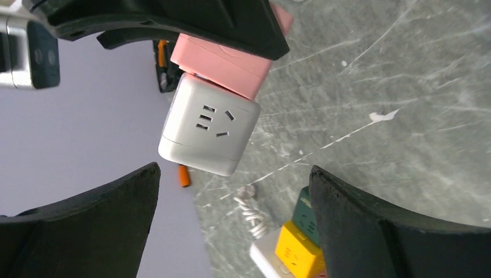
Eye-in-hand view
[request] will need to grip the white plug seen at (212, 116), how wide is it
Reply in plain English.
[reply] My estimate is 5.7 centimeters.
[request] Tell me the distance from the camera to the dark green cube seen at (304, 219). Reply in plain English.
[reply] 31.9 centimeters or so.
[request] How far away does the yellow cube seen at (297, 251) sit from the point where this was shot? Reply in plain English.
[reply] Roughly 32.4 centimeters from the viewpoint.
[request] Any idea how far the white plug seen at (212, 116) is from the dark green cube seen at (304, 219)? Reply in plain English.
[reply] ~21.8 centimeters
